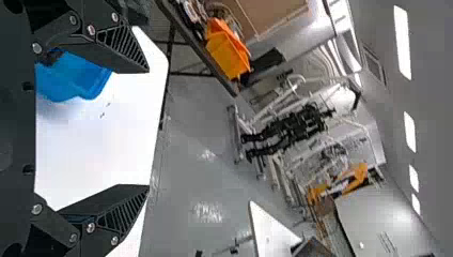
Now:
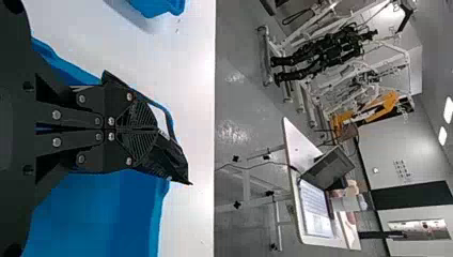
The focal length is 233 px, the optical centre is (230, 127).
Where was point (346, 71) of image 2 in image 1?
[314, 145]
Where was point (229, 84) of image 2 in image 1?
[198, 162]
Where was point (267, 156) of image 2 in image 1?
[235, 250]
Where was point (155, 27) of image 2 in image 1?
[69, 112]
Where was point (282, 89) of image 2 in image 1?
[254, 165]
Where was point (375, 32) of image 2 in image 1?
[333, 110]
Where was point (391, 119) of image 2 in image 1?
[365, 189]
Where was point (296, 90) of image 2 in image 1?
[269, 165]
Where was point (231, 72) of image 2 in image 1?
[200, 150]
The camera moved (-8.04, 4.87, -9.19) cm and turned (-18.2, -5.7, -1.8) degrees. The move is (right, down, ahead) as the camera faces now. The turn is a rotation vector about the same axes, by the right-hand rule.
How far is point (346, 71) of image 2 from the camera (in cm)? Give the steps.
In image 1: (314, 145)
Lens distortion: small
Without the rotation = (314, 145) rotated by (18.2, 5.7, 1.8) degrees = (345, 72)
Parallax in x = 345 − 346 = -1 px, too small to triangulate
Depth ≈ 466.9 cm
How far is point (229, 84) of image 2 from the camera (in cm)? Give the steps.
In image 1: (198, 162)
Lens distortion: small
Without the rotation = (198, 162) rotated by (18.2, 5.7, 1.8) degrees = (222, 87)
Parallax in x = 222 − 229 = -7 px, too small to triangulate
Depth ≈ 237.2 cm
